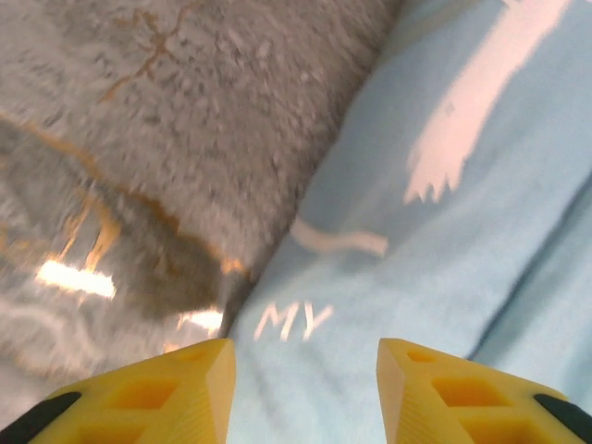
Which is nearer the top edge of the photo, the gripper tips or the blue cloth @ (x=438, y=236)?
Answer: the blue cloth @ (x=438, y=236)
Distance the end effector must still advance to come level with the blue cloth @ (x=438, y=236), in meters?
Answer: 0.035 m
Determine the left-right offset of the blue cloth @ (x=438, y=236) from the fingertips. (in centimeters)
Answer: 4.3 cm to the right
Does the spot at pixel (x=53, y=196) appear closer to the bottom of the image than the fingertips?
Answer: no
